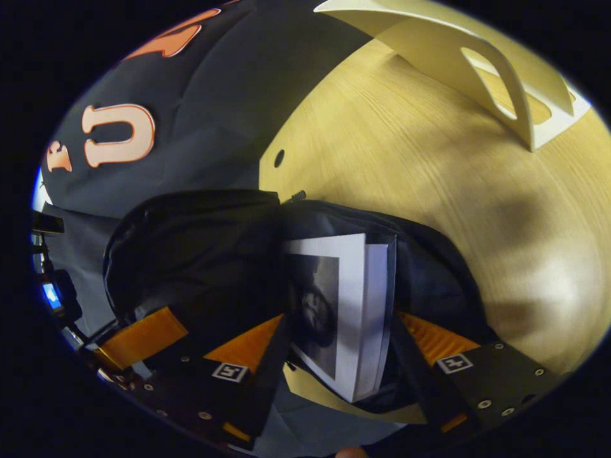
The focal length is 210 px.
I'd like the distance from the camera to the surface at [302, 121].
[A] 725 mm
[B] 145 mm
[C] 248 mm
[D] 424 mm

D

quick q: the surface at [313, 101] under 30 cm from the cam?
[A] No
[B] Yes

A

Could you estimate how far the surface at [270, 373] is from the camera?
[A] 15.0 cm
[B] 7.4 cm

B

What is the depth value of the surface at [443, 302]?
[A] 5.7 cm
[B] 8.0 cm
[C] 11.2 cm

C

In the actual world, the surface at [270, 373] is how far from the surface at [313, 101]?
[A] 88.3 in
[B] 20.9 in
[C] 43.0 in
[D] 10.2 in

B

